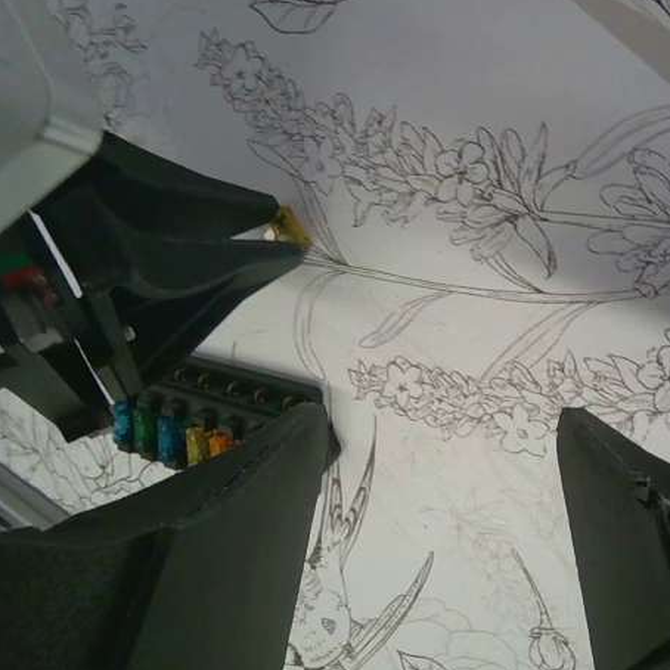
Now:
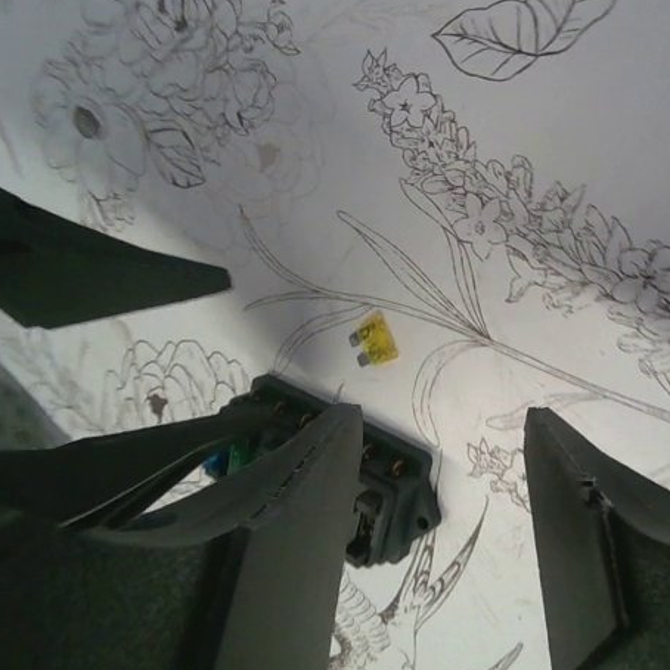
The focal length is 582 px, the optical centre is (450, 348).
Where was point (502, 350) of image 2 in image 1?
[359, 273]
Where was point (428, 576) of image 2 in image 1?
[341, 509]
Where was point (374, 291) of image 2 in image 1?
hidden
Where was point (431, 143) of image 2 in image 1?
[267, 101]
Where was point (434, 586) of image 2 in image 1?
[348, 518]
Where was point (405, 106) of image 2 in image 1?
[240, 74]
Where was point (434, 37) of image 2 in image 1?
[252, 7]
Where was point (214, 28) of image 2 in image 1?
[72, 43]
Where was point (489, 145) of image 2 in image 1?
[313, 90]
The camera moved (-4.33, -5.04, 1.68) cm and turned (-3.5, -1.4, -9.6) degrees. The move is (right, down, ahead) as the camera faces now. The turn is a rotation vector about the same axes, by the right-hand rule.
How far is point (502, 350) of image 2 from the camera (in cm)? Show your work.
Match in image 1: (359, 273)
Lens distortion: small
Corrected for the turn = (359, 273) rotated by (3.5, 1.4, 9.6) degrees = (389, 224)
Disparity in y = 224 - 350 = -126 px
Pixels from centre = 224 - 348 = -124 px
Depth = (focal length * move down - pixels from centre * move ahead) / disparity = (582 * (-5.04) - (-124) * 1.68) / (-126) = (-2933.28 - (-208.32)) / (-126) = -2724.96 / (-126) = 21.6 cm
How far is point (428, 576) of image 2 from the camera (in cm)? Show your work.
Match in image 1: (341, 509)
Lens distortion: small
Corrected for the turn = (341, 509) rotated by (3.5, 1.4, 9.6) degrees = (335, 452)
Disparity in y = 452 - 576 = -124 px
Pixels from centre = 452 - 348 = 104 px
Depth = (focal length * move down - pixels from centre * move ahead) / disparity = (582 * (-5.04) - 104 * 1.68) / (-124) = (-2933.28 - 174.72) / (-124) = -3108 / (-124) = 25.1 cm
